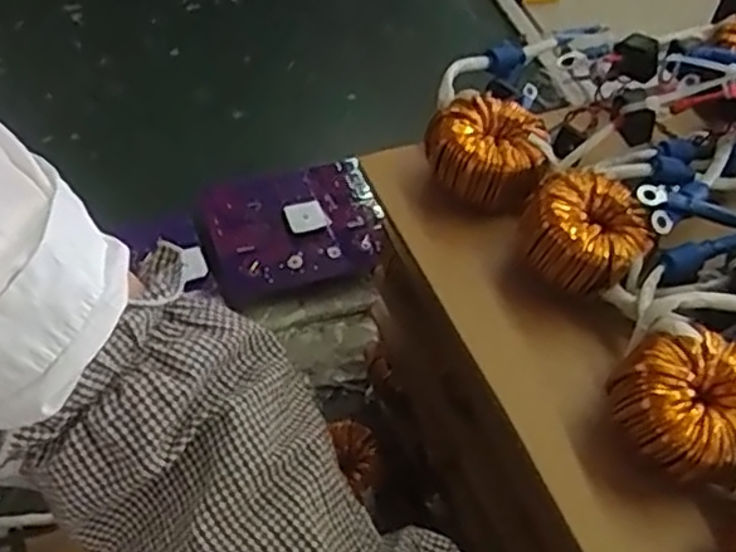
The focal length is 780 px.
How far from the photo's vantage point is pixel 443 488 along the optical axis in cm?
49.0

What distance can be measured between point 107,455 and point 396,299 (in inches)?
9.39

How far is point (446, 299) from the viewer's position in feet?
1.242

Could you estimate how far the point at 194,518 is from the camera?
307 mm

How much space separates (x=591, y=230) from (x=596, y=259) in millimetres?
14

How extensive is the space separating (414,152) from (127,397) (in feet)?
0.714

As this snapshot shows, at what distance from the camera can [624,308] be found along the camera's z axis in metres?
0.362

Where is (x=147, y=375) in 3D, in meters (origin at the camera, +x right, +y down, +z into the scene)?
(-0.085, 0.039, 0.302)

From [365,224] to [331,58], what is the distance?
291 millimetres

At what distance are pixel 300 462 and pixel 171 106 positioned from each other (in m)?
0.589

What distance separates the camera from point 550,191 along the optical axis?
371mm

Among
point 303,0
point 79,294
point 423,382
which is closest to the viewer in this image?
point 79,294

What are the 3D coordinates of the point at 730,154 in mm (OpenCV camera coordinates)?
(197, -66, 420)

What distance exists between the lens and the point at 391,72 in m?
0.860

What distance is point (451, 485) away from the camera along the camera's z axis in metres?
0.480

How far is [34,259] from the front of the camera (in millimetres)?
268

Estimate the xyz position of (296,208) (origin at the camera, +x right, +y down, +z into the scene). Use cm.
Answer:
(-6.2, -5.8, 68.3)

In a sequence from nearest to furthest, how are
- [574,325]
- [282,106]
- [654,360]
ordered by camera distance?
[654,360] → [574,325] → [282,106]

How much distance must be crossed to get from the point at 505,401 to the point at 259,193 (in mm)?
407

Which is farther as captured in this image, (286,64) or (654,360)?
(286,64)

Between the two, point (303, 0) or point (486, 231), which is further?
point (303, 0)

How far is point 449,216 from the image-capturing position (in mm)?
417

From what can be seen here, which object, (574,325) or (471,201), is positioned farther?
(471,201)
